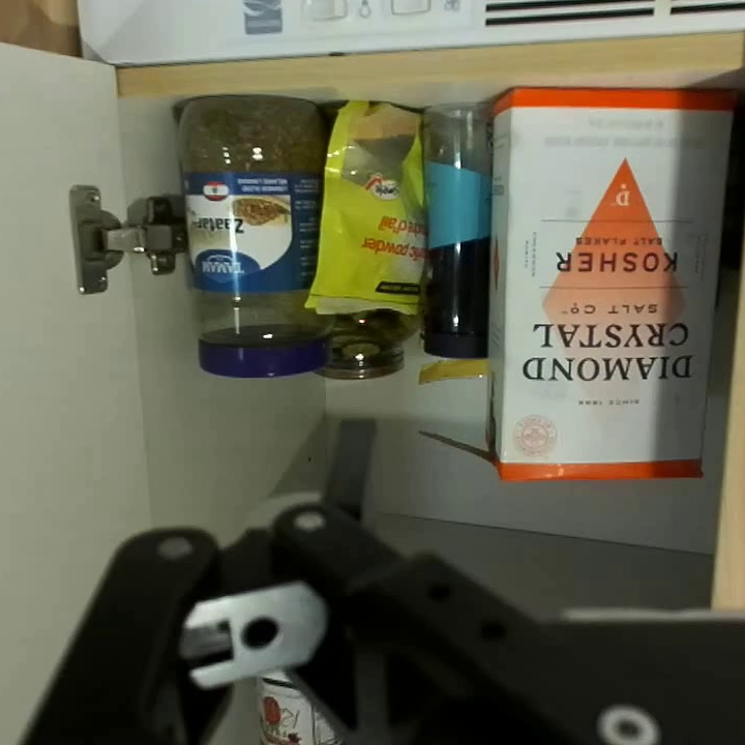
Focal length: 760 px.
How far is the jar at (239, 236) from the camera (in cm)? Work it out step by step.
Physical span ≈ 8.2 cm
Edges: (188, 237), (317, 235)
Span in pixels = √((317 − 188)² + (237 − 235)²) = 129 px
Depth = focal length × physical span ÷ span in pixels = 760 × 8.2 ÷ 129 = 48.3 cm
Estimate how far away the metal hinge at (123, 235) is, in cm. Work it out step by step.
Physical span ≈ 7.0 cm
Edges: (74, 240), (185, 230)
Span in pixels = √((185 − 74)² + (240 − 230)²) = 111 px
Depth = focal length × physical span ÷ span in pixels = 760 × 7.0 ÷ 111 = 47.9 cm
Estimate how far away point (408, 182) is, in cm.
52.7
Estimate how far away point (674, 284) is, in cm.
44.3
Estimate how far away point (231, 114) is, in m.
0.463
